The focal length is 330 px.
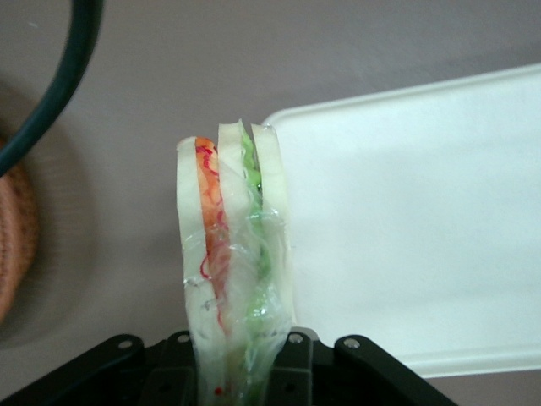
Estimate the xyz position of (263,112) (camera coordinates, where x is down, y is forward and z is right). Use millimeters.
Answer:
(-87, 299, -9)

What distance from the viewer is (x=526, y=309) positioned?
11.88 inches

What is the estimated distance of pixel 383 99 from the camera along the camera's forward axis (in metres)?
0.286

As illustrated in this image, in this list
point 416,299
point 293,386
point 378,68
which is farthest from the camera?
point 416,299

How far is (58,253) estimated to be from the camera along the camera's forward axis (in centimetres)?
33.7

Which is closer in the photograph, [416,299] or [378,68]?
[378,68]

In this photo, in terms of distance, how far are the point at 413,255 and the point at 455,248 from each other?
0.123ft

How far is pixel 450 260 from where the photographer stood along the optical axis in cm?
30.1

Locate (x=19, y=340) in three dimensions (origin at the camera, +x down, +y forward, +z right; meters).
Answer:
(0.145, 0.356, -0.276)

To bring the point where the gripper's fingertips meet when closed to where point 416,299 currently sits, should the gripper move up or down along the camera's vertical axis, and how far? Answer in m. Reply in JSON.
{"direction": "down", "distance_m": 0.034}

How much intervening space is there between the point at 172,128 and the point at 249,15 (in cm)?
12.1

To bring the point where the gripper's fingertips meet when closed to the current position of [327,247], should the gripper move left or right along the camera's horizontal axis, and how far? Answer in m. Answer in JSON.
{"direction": "right", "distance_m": 0.064}

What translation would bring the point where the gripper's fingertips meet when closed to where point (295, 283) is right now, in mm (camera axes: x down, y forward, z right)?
(21, 152, 34)

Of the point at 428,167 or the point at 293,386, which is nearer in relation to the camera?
the point at 293,386

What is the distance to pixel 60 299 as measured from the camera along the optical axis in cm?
34.5

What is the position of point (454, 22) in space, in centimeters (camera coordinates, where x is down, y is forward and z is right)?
(-15.5, 27.4, 15.2)

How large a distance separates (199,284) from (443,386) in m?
0.322

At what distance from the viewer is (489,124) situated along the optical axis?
0.922ft

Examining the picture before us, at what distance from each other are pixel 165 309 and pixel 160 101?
208mm

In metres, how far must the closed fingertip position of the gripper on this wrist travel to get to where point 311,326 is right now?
0.178

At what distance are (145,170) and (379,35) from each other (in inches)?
9.66

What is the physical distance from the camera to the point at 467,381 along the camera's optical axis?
31.8 centimetres

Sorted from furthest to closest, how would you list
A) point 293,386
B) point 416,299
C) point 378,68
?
point 416,299, point 378,68, point 293,386

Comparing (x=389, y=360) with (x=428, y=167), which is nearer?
(x=389, y=360)

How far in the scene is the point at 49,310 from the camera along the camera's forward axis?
13.69 inches

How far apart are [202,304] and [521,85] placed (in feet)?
1.038

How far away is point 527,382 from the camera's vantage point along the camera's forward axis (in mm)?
313
